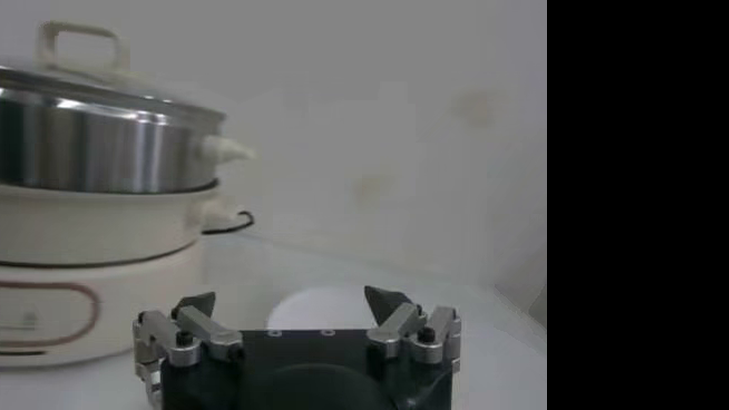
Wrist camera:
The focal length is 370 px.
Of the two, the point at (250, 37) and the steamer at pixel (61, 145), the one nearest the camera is the steamer at pixel (61, 145).
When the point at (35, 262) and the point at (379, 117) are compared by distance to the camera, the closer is the point at (35, 262).
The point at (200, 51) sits 712 millimetres from the camera.
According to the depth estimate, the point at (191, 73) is 719 millimetres from the camera.
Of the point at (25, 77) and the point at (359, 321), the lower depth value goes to the point at (25, 77).
